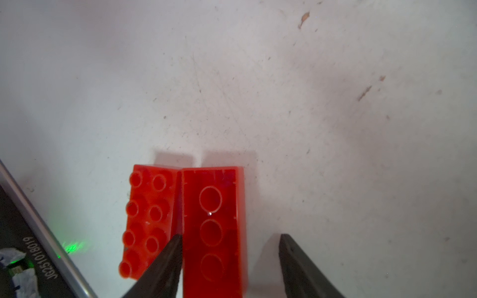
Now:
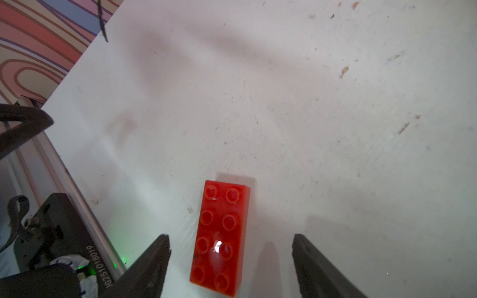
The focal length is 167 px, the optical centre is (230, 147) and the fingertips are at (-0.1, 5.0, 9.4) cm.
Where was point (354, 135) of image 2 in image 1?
[308, 103]
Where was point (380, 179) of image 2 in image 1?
[331, 156]
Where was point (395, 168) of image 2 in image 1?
[348, 143]
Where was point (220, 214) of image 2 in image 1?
[146, 205]
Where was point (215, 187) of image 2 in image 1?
[141, 174]
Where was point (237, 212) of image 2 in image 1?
[165, 201]
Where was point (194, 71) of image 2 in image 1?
[127, 24]
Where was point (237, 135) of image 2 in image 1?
[177, 107]
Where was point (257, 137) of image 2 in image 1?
[200, 109]
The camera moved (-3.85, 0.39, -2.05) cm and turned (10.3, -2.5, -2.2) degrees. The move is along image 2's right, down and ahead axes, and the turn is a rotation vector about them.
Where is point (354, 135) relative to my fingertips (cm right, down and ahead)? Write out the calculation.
Match in image 1: (308, 103)
Lens distortion: small
Without the rotation = (308, 103) rotated by (-10.3, 2.5, 2.2) degrees = (316, 136)
Disparity in x = 316 - 354 = -38 px
Pixels from centre = 316 - 230 = 86 px
Depth = (focal length * move right - pixels from centre * move ahead) / disparity = (167 * (-3.85) - 86 * (-2.05)) / (-38) = (-642.95 - (-176.3)) / (-38) = -466.65 / (-38) = 12.3 cm
Right of the camera = (x - centre x) * depth / focal length = (354 - 230) * 12.3 / 167 = 9.1 cm
Down from the camera = (y - centre y) * depth / focal length = (135 - 147) * 12.3 / 167 = -0.9 cm
Offset = (right, down, depth) - fingertips = (9.1, -0.9, 12.3) - (-0.1, 5.0, 9.4) = (9.2, -5.9, 2.9) cm
Between the fingers? no
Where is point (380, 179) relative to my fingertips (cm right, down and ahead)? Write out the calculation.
Match in image 1: (331, 156)
Lens distortion: small
Without the rotation = (331, 156) rotated by (-10.3, 2.5, 2.2) degrees = (343, 192)
Disparity in x = 343 - 380 = -37 px
Pixels from centre = 343 - 230 = 113 px
Depth = (focal length * move right - pixels from centre * move ahead) / disparity = (167 * (-3.85) - 113 * (-2.05)) / (-37) = (-642.95 - (-231.65)) / (-37) = -411.3 / (-37) = 11.1 cm
Right of the camera = (x - centre x) * depth / focal length = (380 - 230) * 11.1 / 167 = 10.0 cm
Down from the camera = (y - centre y) * depth / focal length = (179 - 147) * 11.1 / 167 = 2.1 cm
Offset = (right, down, depth) - fingertips = (10.0, 2.1, 11.1) - (-0.1, 5.0, 9.4) = (10.1, -2.9, 1.7) cm
Between the fingers? no
